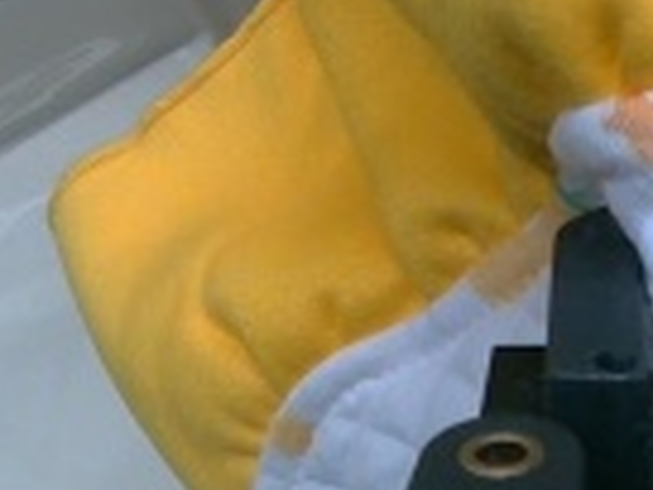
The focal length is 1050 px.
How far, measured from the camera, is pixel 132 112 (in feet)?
1.245

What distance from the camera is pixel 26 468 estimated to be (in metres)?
0.338

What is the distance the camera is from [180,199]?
0.595 ft

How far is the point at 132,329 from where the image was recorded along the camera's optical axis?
178 mm

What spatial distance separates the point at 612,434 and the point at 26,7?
0.307 m

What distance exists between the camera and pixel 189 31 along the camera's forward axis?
37.8 cm

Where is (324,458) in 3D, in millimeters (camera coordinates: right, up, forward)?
(0, -28, 141)

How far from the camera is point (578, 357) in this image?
7.7 cm

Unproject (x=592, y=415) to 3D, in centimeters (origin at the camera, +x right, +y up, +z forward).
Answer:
(2.0, -1.3, 7.6)

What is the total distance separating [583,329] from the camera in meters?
0.081

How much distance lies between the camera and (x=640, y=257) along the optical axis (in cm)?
9.0

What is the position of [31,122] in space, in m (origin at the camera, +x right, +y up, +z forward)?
(-0.094, 0.041, 0.382)

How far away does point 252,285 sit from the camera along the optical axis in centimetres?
16.2

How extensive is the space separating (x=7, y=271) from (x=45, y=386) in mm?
43
